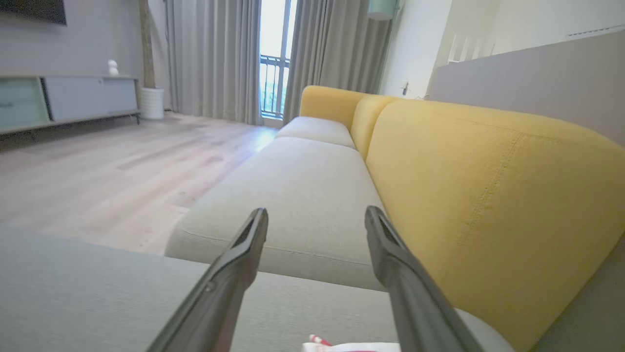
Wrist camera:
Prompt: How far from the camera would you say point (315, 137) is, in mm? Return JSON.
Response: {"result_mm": 1568}

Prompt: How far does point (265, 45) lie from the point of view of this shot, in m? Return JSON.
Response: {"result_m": 3.370}

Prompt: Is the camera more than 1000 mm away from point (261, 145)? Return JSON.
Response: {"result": true}

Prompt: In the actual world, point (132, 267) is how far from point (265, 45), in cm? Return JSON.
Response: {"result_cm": 376.0}

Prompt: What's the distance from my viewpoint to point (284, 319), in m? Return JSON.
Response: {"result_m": 0.315}

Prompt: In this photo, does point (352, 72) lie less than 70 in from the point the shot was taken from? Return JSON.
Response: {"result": false}

